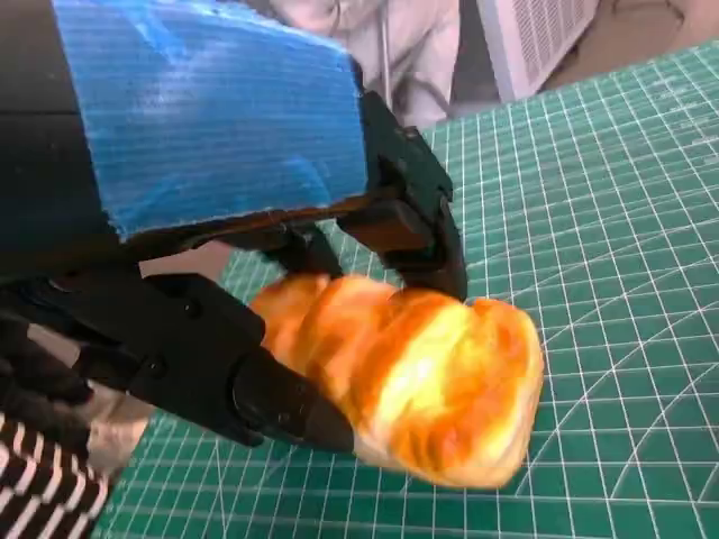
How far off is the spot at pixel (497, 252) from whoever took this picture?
19.5 centimetres
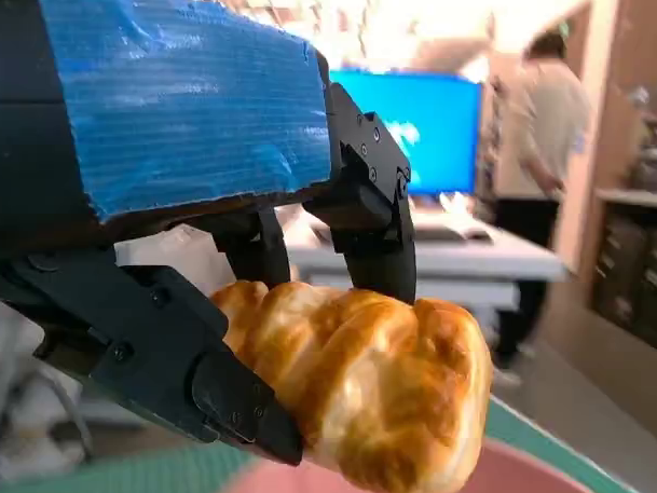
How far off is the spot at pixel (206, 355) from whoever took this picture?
9.9 centimetres
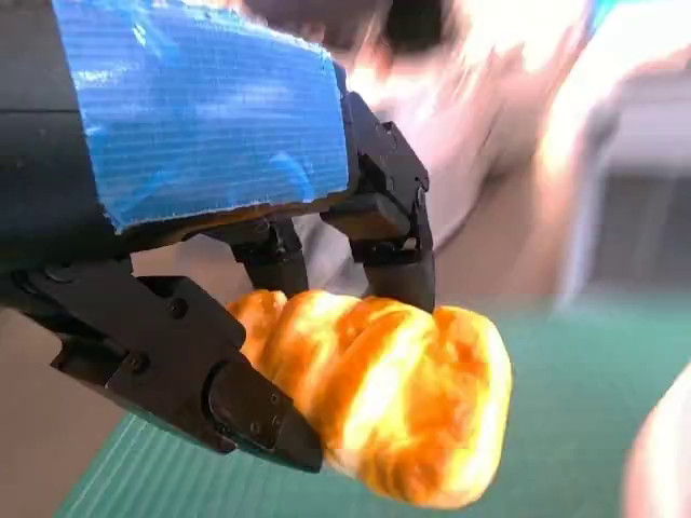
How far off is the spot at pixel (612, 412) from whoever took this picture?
24.4 centimetres
